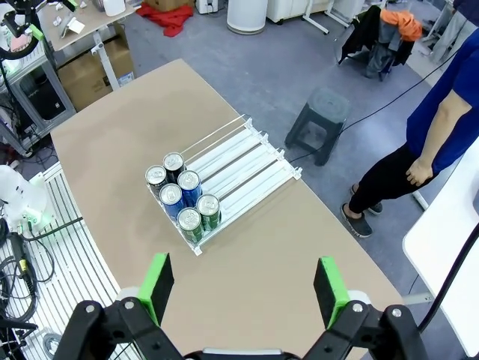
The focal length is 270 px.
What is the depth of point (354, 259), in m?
0.696
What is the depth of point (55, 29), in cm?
131.4
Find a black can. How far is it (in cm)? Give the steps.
Pixel: (174, 163)
Endpoints: (166, 170), (184, 164)
Span in pixels = √((184 - 166)² + (170 - 164)²) = 19 px
Physical span ≈ 4.6 cm
Depth = focal length × physical span / span in pixels = 270 × 4.6 / 19 = 65.4 cm
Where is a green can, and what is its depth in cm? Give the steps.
Pixel: (208, 202)
Endpoints: (200, 214), (219, 208)
Span in pixels = √((219 - 200)² + (214 - 208)²) = 20 px
Physical span ≈ 4.3 cm
Depth = focal length × physical span / span in pixels = 270 × 4.3 / 20 = 58.0 cm
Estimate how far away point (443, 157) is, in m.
0.834
